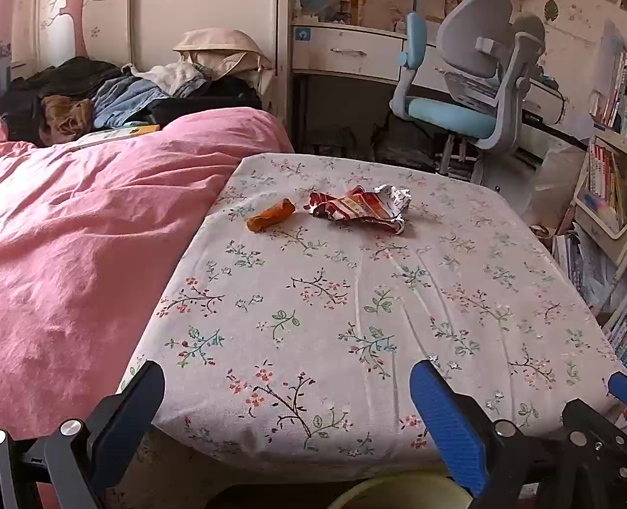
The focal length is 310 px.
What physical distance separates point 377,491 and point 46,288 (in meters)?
0.447

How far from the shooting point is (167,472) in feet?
0.607

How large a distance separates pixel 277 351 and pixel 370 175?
387 millimetres

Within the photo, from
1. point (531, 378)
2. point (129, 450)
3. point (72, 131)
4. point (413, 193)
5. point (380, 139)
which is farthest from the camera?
point (380, 139)

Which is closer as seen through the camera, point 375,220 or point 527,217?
point 375,220

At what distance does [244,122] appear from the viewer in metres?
0.617

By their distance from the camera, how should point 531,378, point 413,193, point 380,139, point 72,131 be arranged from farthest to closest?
point 380,139, point 72,131, point 413,193, point 531,378

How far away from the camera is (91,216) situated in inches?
9.99

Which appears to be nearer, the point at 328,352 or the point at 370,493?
the point at 328,352

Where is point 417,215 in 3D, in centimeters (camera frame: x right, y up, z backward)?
(14.7, 5.6, -41.1)

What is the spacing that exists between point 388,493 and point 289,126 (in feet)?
4.026

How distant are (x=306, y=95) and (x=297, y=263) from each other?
4.873 ft

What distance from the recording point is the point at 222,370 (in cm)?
18.5

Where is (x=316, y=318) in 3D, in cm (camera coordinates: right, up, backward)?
(0.3, -5.0, -23.7)

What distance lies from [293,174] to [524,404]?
0.434m

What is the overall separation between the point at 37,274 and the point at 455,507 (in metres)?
0.538

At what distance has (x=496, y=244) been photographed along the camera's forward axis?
37.4cm

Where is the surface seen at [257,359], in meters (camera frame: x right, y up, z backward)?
(-0.038, -0.072, -0.197)

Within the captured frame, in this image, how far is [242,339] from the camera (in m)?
0.211

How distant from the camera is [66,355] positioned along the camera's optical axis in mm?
165

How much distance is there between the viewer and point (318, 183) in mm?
460

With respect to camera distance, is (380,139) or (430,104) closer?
(430,104)

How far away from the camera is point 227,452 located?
0.174 meters
